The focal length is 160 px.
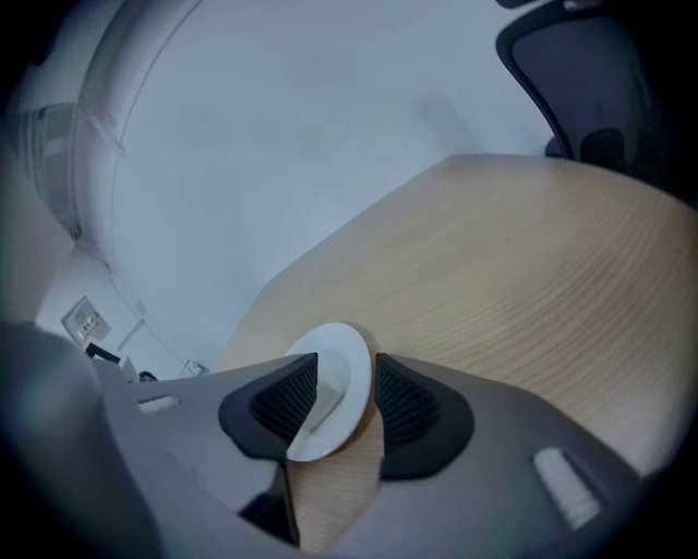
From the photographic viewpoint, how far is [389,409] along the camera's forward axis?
7.4cm

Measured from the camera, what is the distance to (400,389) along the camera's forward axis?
0.067 metres
